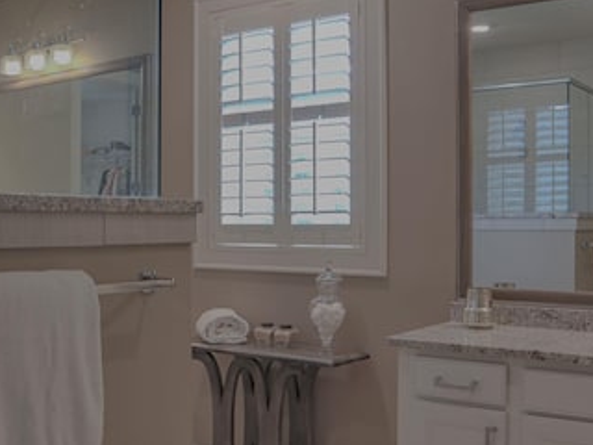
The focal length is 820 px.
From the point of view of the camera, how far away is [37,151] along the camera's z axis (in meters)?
2.02

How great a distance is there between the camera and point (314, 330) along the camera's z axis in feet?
11.8

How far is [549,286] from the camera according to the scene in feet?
10.1

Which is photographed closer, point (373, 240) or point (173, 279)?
point (173, 279)

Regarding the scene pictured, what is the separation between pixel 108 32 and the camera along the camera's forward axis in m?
2.19

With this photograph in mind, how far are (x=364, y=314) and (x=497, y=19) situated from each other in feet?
4.20

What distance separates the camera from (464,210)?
3.22m

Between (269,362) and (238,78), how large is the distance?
133cm

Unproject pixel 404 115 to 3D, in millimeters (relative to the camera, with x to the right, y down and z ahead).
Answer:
(434, -432, 3373)

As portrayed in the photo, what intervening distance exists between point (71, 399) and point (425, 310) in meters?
2.06

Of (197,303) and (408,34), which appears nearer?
(408,34)

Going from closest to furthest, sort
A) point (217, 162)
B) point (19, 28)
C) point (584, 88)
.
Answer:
point (19, 28)
point (584, 88)
point (217, 162)

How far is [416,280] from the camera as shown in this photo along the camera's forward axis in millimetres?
3340

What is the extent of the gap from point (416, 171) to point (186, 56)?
1.37 meters

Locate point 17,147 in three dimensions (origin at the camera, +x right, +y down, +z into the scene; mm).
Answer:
(-685, -185, 1950)

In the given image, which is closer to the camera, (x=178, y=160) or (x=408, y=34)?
(x=408, y=34)

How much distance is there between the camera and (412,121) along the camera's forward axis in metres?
3.35

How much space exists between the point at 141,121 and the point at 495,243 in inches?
64.1

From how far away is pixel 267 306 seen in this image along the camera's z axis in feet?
12.3

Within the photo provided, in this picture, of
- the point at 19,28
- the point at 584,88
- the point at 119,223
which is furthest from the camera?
the point at 584,88

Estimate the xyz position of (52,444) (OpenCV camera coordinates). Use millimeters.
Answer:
(-441, 402, 1440)

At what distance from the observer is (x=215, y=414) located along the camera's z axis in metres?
3.58

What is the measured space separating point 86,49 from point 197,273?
193cm
